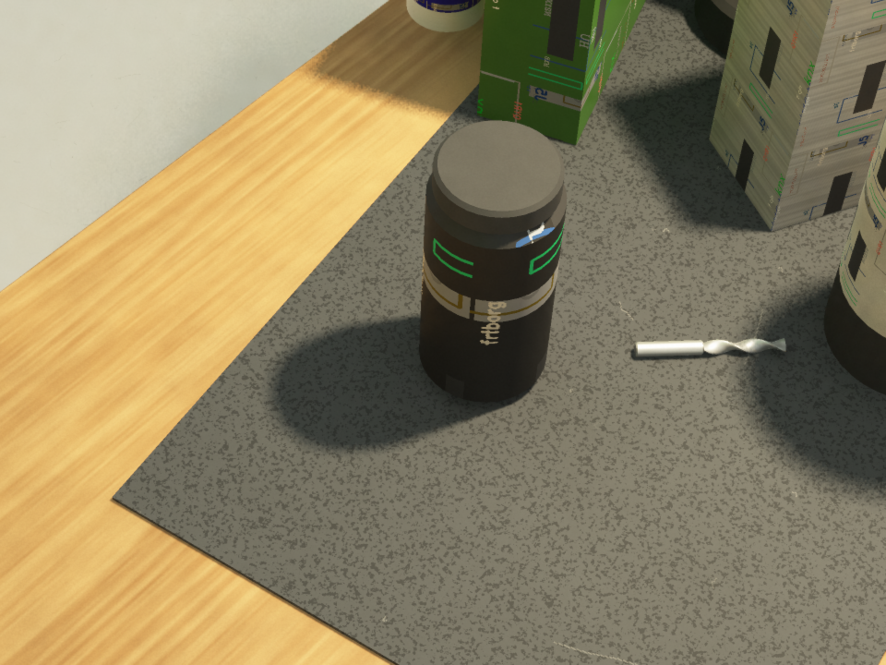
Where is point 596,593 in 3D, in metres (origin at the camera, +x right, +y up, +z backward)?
(0.070, -0.119, -0.859)

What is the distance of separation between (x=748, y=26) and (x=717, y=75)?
0.12m

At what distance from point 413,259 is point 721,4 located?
240mm

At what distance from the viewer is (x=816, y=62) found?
90.0 cm

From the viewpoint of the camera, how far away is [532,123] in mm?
1031

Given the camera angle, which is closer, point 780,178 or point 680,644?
point 680,644

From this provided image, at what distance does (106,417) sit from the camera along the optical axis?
91.1cm

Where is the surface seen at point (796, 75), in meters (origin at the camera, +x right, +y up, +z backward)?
(0.174, 0.126, -0.922)

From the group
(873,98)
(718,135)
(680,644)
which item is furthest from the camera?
(718,135)

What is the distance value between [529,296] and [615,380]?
97 mm

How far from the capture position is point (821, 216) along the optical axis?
3.301 ft

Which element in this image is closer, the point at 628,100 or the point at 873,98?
the point at 873,98

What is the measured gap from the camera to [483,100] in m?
1.03

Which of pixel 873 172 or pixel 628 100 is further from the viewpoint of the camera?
pixel 628 100

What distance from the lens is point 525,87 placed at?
1.01 metres

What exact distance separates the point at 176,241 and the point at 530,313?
21.5 cm

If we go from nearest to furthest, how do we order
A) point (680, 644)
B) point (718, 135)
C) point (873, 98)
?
point (680, 644), point (873, 98), point (718, 135)

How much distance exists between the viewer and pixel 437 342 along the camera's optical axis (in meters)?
0.89

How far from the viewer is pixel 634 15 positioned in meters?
1.08

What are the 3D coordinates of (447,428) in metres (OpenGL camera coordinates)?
(0.002, -0.046, -0.912)

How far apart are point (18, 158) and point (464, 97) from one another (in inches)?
46.71

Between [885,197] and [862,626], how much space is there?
0.20 metres

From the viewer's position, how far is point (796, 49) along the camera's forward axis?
0.91 m
